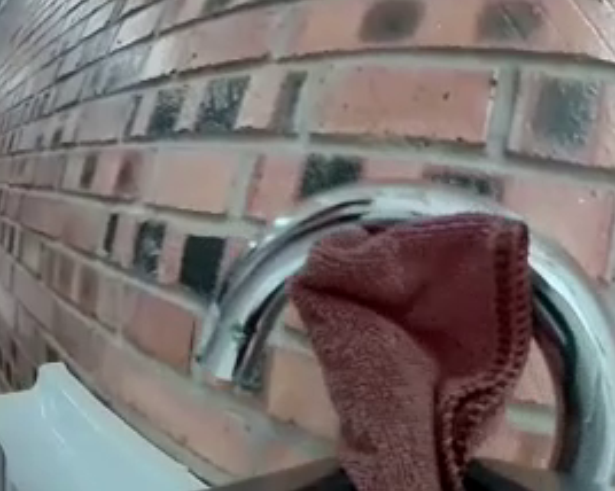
> Find the dark red cloth and give the pixel.
(407, 443)
> Looking at this photo, what's the depth of the surface at (522, 33) in millimetres? Number only.
161
> The surface at (278, 281) is it farther from camera than the surface at (466, 464)? (Y/N)
Y.
